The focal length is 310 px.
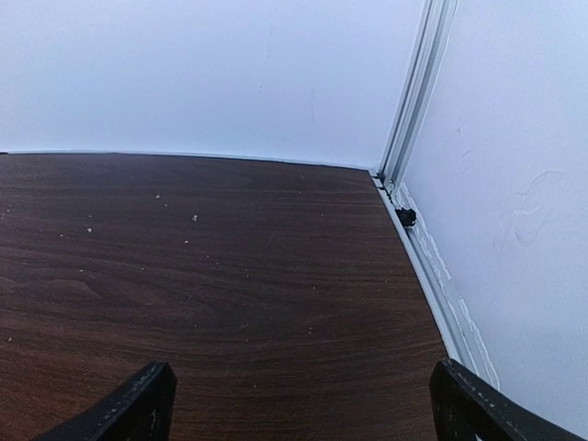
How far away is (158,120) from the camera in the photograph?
39.9 centimetres

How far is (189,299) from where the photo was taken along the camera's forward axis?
9.05 inches

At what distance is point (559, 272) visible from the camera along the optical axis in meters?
0.180

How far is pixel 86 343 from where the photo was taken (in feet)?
0.585

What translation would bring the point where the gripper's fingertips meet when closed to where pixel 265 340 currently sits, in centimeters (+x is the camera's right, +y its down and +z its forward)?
(-2.5, 3.4, 12.2)

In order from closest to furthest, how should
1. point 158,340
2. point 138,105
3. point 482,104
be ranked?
point 158,340 < point 482,104 < point 138,105

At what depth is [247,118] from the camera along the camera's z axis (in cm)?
41.4

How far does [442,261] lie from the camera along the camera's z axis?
1.142 ft

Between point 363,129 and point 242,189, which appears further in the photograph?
point 363,129

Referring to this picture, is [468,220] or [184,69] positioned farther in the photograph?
[184,69]

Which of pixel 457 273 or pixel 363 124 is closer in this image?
pixel 457 273

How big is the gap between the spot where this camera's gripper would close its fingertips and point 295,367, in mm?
119

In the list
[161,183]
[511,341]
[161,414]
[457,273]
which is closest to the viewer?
[161,414]

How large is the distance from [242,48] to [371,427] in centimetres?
41.5

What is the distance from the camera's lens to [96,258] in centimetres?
24.1

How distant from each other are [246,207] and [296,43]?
0.715 ft

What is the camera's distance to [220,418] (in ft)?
0.532

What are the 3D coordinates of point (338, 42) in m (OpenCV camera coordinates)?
(0.052, -0.226, 0.358)

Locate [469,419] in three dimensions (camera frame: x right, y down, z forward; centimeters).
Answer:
(5.1, 6.0, 7.0)

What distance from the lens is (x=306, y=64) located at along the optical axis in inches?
14.70

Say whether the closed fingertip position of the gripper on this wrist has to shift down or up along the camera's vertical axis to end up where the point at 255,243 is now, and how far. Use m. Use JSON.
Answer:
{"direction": "up", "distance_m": 0.031}

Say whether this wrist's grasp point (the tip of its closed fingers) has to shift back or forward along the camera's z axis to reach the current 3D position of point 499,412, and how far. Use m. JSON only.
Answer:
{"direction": "back", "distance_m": 0.036}

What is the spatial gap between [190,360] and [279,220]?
0.565 feet

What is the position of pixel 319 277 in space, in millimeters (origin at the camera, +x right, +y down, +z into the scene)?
(18, 52, 271)

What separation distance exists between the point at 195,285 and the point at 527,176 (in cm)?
30.0

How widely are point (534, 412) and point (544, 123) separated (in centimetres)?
24.0

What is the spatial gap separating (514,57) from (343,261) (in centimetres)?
26.6
